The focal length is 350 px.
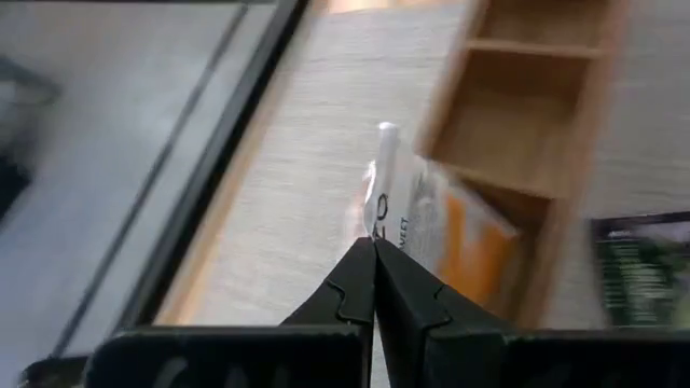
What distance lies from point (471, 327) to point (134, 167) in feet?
6.661

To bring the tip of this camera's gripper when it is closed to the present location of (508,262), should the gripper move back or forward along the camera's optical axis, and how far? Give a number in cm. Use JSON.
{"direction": "forward", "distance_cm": 7.9}

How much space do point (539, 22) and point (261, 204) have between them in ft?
0.777

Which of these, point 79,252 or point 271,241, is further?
point 79,252

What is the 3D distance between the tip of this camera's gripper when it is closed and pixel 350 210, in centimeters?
13.5

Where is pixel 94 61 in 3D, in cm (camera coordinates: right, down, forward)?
(-167.7, -90.0, 228.9)

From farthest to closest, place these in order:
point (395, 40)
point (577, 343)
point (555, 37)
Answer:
1. point (395, 40)
2. point (555, 37)
3. point (577, 343)

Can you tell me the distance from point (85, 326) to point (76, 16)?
2.414 meters

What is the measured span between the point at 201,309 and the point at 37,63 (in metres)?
3.364

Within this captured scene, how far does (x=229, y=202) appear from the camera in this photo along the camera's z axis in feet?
0.945

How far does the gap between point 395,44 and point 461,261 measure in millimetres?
196

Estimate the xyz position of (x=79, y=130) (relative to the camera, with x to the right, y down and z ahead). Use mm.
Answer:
(-1597, -397, 2058)

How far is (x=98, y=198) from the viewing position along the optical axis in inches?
69.53

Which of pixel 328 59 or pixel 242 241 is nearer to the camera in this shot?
pixel 242 241

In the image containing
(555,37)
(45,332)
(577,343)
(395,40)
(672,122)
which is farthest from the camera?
(45,332)

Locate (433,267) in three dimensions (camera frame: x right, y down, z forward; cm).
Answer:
(3.5, 2.8, 14.1)

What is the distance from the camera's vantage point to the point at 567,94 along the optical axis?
201 millimetres

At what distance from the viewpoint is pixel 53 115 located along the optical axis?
2226mm

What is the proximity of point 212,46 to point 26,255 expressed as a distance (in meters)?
1.474

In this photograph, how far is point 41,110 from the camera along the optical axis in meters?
2.308

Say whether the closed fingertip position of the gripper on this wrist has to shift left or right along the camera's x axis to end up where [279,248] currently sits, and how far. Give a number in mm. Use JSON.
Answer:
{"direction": "left", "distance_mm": 59}

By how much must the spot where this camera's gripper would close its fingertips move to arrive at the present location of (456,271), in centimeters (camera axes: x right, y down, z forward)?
(3.8, 1.4, 4.5)

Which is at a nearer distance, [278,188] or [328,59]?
[278,188]

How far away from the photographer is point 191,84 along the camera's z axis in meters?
1.829

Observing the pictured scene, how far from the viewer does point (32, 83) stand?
226.8 centimetres

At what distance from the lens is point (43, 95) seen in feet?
7.776

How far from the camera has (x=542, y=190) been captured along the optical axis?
0.515 ft
